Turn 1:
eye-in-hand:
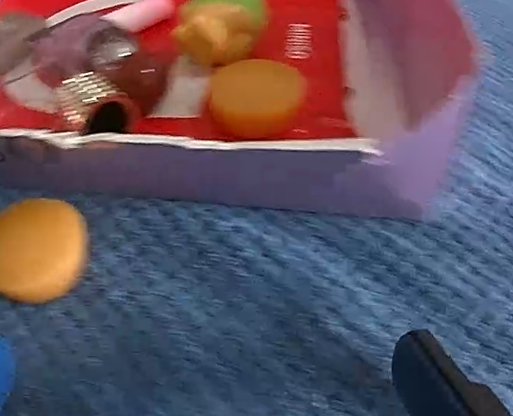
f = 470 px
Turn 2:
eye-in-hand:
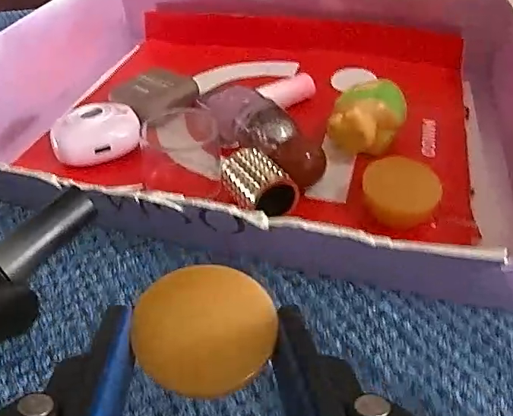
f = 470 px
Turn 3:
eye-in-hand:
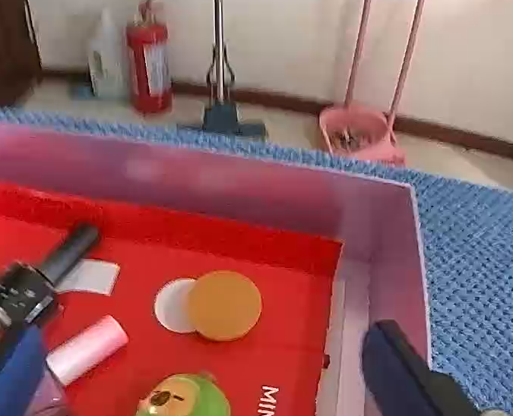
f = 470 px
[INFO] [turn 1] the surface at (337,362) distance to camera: 125 mm
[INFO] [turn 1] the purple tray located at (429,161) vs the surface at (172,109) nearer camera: the purple tray located at (429,161)
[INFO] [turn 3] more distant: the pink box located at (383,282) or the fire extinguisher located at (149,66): the fire extinguisher
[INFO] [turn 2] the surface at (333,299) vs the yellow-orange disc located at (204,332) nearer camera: the yellow-orange disc located at (204,332)
